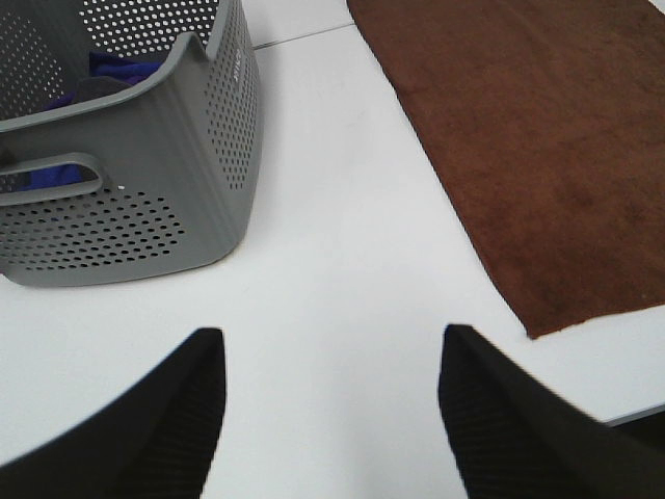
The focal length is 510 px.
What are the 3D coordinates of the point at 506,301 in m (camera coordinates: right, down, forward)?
(0.136, 0.058, 0.398)

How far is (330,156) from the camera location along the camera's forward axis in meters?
0.531

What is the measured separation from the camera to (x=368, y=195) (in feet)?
1.605

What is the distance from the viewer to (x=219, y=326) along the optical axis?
1.381 feet

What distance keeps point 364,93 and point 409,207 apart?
18.4 centimetres

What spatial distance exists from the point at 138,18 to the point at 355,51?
0.263 meters

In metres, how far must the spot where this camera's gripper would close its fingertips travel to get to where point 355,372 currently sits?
0.270

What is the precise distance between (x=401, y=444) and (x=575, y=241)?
218 mm

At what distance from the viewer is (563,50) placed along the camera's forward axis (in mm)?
581

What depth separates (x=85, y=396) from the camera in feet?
1.309

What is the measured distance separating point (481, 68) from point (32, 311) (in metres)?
0.520

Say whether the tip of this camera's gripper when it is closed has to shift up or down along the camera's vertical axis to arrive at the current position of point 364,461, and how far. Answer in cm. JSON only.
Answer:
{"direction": "down", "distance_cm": 12.2}

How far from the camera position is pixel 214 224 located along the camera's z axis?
423mm

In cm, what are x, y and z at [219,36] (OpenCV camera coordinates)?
(-8.9, -15.3, 41.6)

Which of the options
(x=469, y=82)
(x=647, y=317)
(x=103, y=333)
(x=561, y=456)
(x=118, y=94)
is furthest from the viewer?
(x=469, y=82)

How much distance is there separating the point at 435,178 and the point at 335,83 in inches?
7.73

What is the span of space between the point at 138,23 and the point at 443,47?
367 millimetres

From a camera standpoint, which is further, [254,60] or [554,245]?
[254,60]

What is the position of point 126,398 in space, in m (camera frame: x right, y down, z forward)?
(-0.034, 0.028, 0.085)

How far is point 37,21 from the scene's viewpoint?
0.572 meters

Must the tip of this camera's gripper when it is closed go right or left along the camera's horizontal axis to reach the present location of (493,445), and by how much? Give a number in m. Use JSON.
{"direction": "right", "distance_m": 0.028}

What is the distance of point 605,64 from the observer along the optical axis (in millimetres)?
554

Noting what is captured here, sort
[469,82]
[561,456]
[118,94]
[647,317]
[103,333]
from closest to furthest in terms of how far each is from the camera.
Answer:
1. [561,456]
2. [118,94]
3. [647,317]
4. [103,333]
5. [469,82]

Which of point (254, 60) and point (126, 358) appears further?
point (254, 60)

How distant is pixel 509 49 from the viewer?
60.1 cm

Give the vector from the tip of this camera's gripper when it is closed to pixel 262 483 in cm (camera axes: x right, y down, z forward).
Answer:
(-4.5, 13.7, 21.9)
